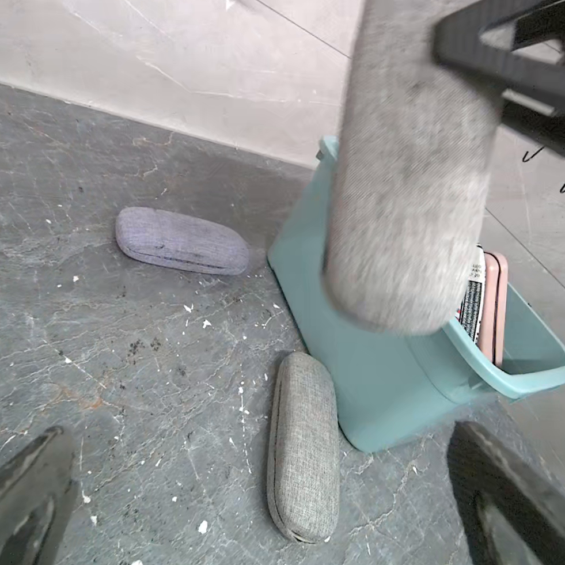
**Question:** whats the distance gripper tips -> the pink case seen at (493, 323)
Use mm.
**Answer:** 406

**Question:** In the wrist image, what vertical offset does the grey fabric case seen at (305, 479) have from the end effector's pointing axis? Use mm. Use signs: + is up.
**Answer:** -210

**Question:** Measured only along the gripper's pointing direction, how far away from the fingertips is the grey fabric case seen at (305, 479)? Use mm.
**Answer:** 128

**Question:** Does the grey fabric case seen at (305, 479) appear on the right-hand side relative to the gripper?
**Answer:** Yes

